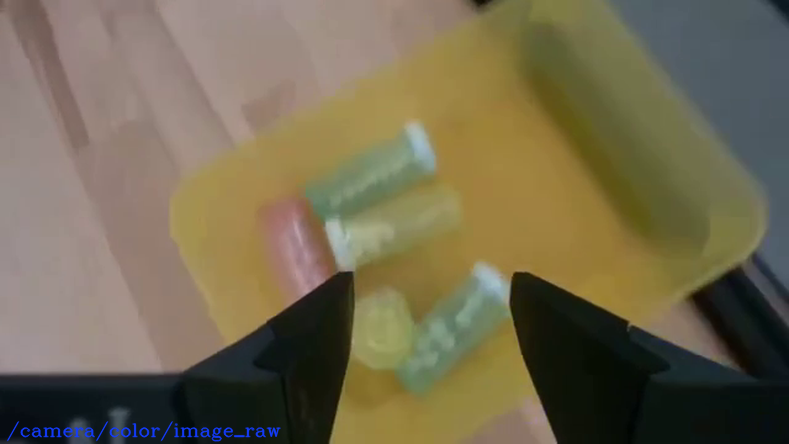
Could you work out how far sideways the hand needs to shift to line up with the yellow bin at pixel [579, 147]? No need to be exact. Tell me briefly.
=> From here, 9 cm right.
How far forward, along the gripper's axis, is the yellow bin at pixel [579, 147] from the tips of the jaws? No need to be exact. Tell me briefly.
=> Looks like 11 cm.
